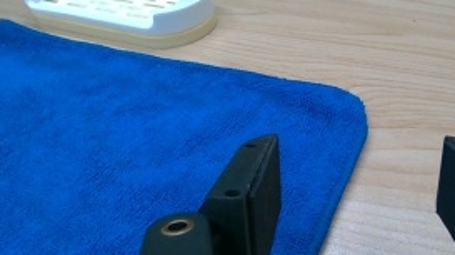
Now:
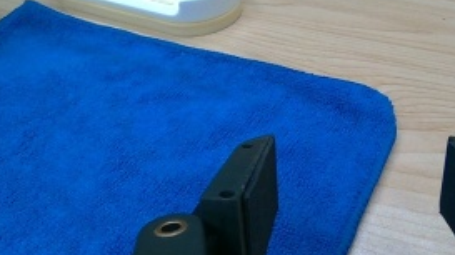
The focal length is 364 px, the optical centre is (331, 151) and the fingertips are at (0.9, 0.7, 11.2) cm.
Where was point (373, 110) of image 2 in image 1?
[345, 111]
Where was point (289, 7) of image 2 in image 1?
[263, 16]
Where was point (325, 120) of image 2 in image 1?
[298, 123]
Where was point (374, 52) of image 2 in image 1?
[346, 55]
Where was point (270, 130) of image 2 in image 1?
[246, 134]
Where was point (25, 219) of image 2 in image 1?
[0, 233]
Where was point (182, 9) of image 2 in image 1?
[156, 21]
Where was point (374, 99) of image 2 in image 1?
[345, 100]
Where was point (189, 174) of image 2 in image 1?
[164, 181]
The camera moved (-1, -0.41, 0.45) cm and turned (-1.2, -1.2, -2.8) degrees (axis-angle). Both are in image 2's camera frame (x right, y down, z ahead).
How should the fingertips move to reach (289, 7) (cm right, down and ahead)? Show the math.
Same point in image 1: (263, 16)
Lens distortion: small
Without the rotation = (263, 16) rotated by (1.2, 1.2, 2.8) degrees = (277, 5)
Disparity in x = 277 − 289 = -12 px
Pixels from centre = 277 − 331 = -54 px
Depth = (focal length × move right − pixels from centre × move ahead) / disparity = (364 × (-1) − (-54) × 0.45) / (-12) = (-364 − (-24.3)) / (-12) = -339.7 / (-12) = 28.3 cm
Right of the camera = (x − centre x) × depth / focal length = (289 − 331) × 28.3 / 364 = -3.3 cm
Down from the camera = (y − centre y) × depth / focal length = (7 − 151) × 28.3 / 364 = -11.2 cm
Offset = (right, down, depth) − fingertips = (-3.3, -11.2, 28.3) − (0.9, 0.7, 11.2) = (-4.2, -11.9, 17.1) cm
Between the fingers? no
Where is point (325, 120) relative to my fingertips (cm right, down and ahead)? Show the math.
Same point in image 1: (298, 123)
Lens distortion: small
Without the rotation = (298, 123) rotated by (1.2, 1.2, 2.8) degrees = (307, 114)
Disparity in x = 307 − 325 = -18 px
Pixels from centre = 307 − 331 = -24 px
Depth = (focal length × move right − pixels from centre × move ahead) / disparity = (364 × (-1) − (-24) × 0.45) / (-18) = (-364 − (-10.8)) / (-18) = -353.2 / (-18) = 19.6 cm
Right of the camera = (x − centre x) × depth / focal length = (325 − 331) × 19.6 / 364 = -0.3 cm
Down from the camera = (y − centre y) × depth / focal length = (120 − 151) × 19.6 / 364 = -1.7 cm
Offset = (right, down, depth) − fingertips = (-0.3, -1.7, 19.6) − (0.9, 0.7, 11.2) = (-1.2, -2.4, 8.4) cm
Between the fingers? no
